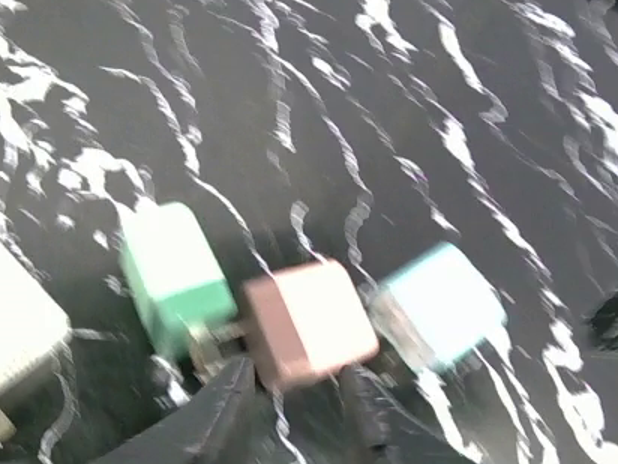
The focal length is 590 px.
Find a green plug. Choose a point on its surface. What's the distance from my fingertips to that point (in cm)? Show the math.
Where the fingertips would meet: pixel (297, 385), depth ≈ 14.9 cm
Green plug: pixel (171, 266), depth ≈ 20.3 cm
Forward = object depth − fingertip depth = 20.3 − 14.9 = 5.4 cm
Right of the fingertips ≈ -4.4 cm
Down from the fingertips ≈ -3.4 cm
Distance = √(forward² + right² + down²) = √(5.4² + (-4.4)² + (-3.4)²) = 7.8 cm
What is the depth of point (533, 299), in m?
0.301
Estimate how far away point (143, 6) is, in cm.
28.9
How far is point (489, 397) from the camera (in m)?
0.273
